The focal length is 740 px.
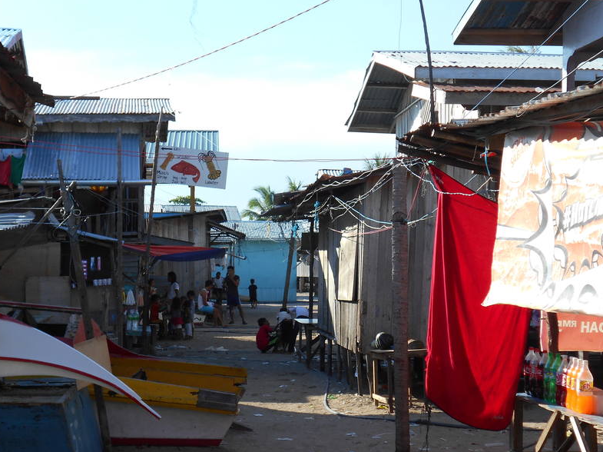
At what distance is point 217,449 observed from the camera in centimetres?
886

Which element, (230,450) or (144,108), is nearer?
(230,450)

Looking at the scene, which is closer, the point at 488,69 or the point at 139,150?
the point at 488,69

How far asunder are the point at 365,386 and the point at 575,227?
9.81 m

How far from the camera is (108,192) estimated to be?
21592 millimetres

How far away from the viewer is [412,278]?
477 inches

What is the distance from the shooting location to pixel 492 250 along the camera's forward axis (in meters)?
6.40

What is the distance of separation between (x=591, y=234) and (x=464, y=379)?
247 cm

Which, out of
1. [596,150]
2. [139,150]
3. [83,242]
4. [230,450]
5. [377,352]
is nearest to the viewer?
[596,150]

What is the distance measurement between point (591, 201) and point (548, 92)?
25.6 ft

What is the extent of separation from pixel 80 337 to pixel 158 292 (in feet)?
57.4

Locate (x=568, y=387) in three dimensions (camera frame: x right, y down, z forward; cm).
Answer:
(204, 124, 571)

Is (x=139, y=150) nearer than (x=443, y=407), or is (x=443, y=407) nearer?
(x=443, y=407)

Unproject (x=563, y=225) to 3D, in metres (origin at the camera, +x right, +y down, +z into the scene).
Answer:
(1.54, 0.00, 4.42)

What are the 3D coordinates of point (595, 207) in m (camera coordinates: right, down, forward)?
(1.63, -0.10, 4.16)

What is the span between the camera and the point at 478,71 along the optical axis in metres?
11.8

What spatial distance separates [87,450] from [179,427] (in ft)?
5.00

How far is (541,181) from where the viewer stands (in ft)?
15.4

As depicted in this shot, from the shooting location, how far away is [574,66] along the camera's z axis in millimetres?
10507

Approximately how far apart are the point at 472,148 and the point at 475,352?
171cm

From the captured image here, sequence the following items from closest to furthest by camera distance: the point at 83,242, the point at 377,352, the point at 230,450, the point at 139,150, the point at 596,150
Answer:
the point at 596,150 → the point at 230,450 → the point at 377,352 → the point at 83,242 → the point at 139,150

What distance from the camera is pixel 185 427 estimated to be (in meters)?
8.60

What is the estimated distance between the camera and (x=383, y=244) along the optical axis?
1284cm
